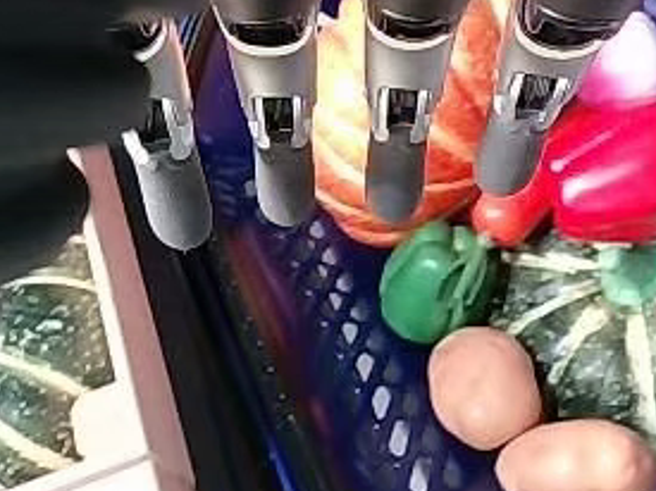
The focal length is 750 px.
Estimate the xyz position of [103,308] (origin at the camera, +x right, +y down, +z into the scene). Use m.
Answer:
(-0.114, 0.032, 0.385)

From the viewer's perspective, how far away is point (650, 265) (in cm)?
49.4

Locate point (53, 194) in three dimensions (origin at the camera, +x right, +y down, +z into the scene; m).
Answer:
(-0.024, -0.004, 0.069)

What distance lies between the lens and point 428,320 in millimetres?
528

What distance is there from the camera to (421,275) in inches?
20.66

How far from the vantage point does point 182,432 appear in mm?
366

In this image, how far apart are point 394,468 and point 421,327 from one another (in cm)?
10.8

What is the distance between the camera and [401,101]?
160mm

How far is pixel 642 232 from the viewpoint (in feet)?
1.549

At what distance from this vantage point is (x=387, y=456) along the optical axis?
47.0 centimetres

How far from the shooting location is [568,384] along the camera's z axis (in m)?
0.497

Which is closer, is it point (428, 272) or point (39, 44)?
point (39, 44)

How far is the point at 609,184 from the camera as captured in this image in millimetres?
458

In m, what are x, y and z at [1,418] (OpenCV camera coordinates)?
(-0.174, 0.091, 0.393)

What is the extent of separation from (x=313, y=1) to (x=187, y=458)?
272mm

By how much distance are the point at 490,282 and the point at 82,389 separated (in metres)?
0.282

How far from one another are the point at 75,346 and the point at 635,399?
34.5 centimetres

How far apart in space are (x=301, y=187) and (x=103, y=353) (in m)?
0.263

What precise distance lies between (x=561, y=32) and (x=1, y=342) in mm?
359
